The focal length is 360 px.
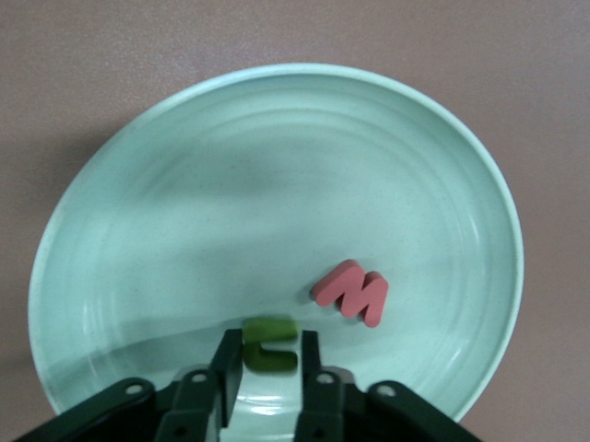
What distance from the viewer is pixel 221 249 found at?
15.2 cm

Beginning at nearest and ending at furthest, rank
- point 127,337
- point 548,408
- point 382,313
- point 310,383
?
1. point 310,383
2. point 127,337
3. point 382,313
4. point 548,408

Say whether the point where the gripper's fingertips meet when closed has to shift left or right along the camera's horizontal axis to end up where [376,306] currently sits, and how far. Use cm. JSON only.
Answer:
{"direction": "right", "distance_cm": 4.8}

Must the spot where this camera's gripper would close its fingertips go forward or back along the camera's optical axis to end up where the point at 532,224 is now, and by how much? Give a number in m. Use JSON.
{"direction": "forward", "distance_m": 0.019}

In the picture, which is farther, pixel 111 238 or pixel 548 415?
pixel 548 415

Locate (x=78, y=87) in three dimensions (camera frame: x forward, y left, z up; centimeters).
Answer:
(13.1, 8.1, 5.0)

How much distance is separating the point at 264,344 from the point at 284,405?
4.8 centimetres

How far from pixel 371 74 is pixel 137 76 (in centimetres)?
8.6

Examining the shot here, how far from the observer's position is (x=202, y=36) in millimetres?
133

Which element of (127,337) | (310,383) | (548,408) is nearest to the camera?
(310,383)

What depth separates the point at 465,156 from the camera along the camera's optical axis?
5.55 inches

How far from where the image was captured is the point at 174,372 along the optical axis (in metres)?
0.163

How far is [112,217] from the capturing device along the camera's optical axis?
0.428 ft

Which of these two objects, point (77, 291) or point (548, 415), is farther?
point (548, 415)

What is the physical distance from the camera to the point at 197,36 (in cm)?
13.3

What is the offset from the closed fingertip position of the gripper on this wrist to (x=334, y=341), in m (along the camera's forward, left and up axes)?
(0.010, -0.029, 0.002)

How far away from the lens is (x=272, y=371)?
0.153m

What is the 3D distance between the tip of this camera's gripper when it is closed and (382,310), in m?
0.054

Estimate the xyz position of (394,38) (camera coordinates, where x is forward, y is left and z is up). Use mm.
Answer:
(146, -40, 76)

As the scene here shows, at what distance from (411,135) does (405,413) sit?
0.325 feet

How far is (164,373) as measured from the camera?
16.1 centimetres

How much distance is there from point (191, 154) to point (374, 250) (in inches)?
3.56

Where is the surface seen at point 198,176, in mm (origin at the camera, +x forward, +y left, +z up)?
(141, 39, 18)

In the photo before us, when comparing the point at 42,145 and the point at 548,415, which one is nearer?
the point at 42,145

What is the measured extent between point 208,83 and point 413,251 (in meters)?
0.115

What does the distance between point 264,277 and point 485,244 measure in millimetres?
100

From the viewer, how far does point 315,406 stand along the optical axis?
101 mm
